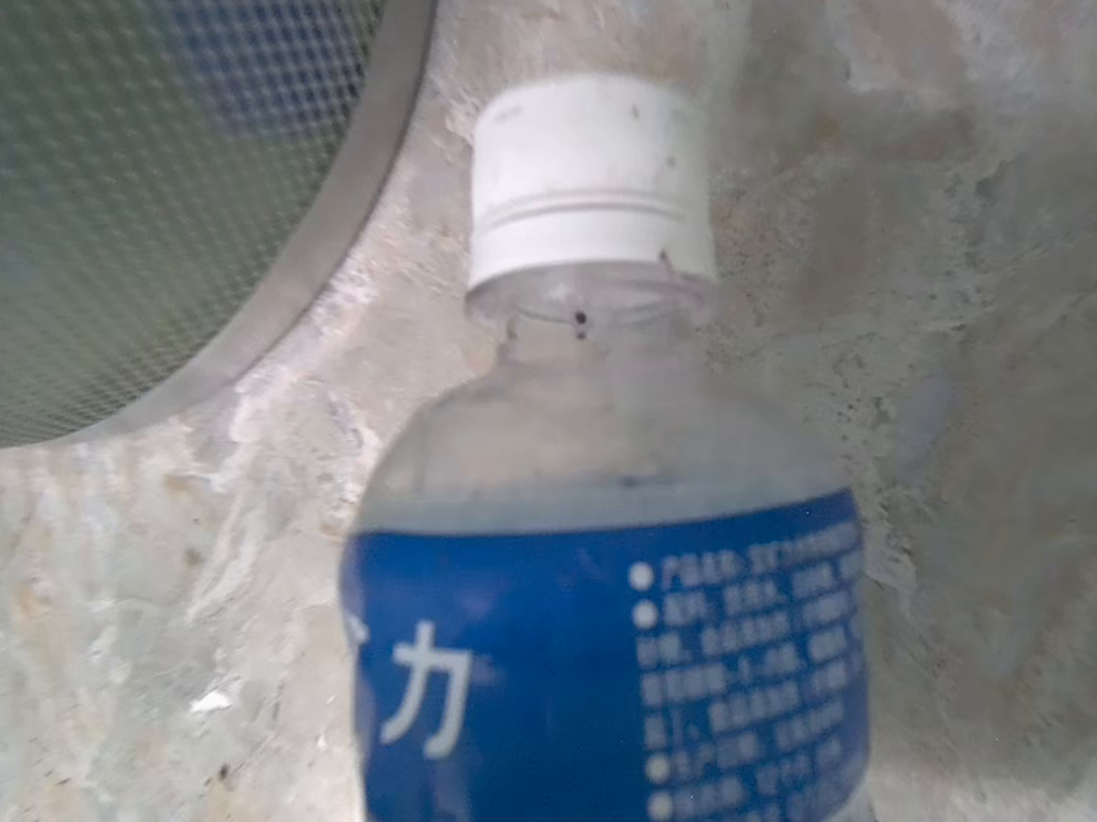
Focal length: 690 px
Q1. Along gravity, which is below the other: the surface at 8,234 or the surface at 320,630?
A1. surface at 320,630

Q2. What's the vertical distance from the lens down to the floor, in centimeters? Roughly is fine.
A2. 14

